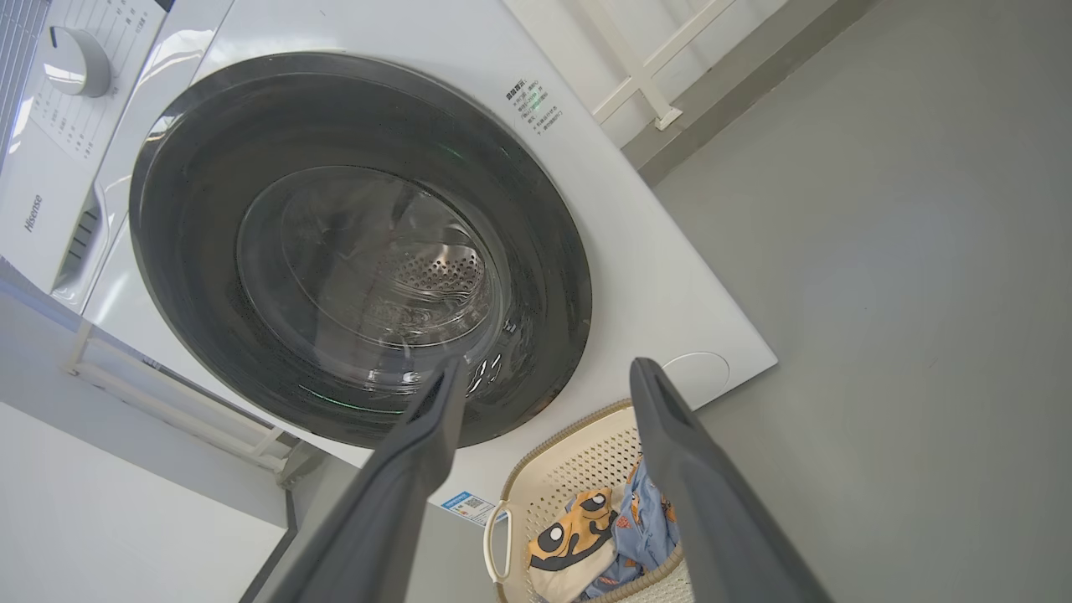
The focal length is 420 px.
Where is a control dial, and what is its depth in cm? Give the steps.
Position in the image: (74, 61)
Opposite edges: (74, 96), (81, 29)
Size in pixels = sqrt((81 - 74)**2 + (96 - 29)**2) = 67 px
Real size ~ 5.6 cm
Distance from the camera = focal length * real size / size in pixels = 420 * 5.6 / 67 = 35.1 cm
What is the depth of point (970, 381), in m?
0.397
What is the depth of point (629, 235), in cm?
43.2
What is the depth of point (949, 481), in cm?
36.1
